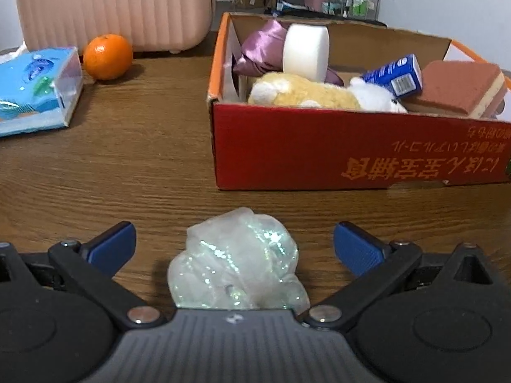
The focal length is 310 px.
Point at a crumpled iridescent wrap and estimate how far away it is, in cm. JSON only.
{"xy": [238, 265], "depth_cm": 11.6}
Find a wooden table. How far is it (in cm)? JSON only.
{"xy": [113, 169], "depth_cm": 23.1}
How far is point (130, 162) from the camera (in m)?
0.237
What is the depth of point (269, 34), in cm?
27.3
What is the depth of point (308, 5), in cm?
249.0
